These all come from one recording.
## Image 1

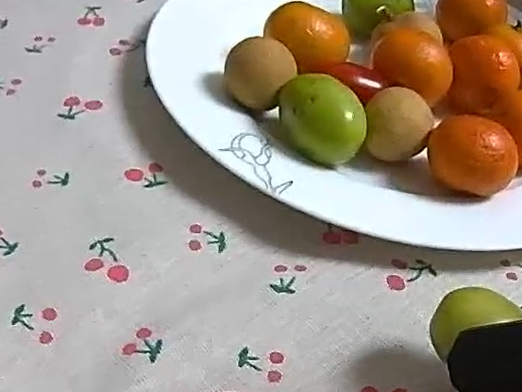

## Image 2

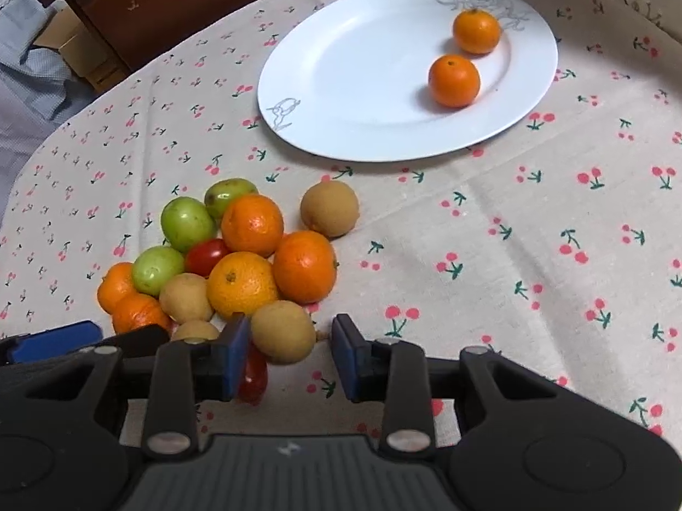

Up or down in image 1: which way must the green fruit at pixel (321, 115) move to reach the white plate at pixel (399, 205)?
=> down
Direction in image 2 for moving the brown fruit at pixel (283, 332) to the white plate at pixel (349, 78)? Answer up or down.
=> up
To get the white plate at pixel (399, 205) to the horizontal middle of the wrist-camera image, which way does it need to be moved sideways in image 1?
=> left
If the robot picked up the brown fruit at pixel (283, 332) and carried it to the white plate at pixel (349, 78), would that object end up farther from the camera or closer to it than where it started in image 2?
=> farther
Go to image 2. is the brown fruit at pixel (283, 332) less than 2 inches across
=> yep
